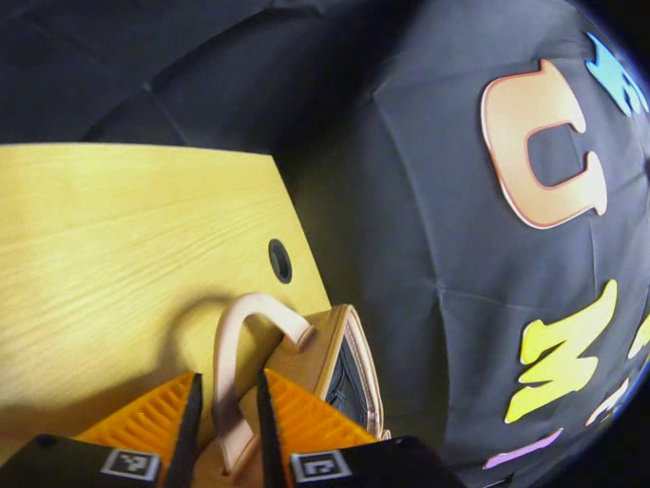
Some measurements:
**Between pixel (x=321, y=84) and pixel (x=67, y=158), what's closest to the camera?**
Pixel (x=67, y=158)

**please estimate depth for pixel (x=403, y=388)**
Around 0.516 meters

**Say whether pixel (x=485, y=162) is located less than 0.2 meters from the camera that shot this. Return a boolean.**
False

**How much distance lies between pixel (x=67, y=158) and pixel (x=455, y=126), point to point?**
Around 0.437 meters

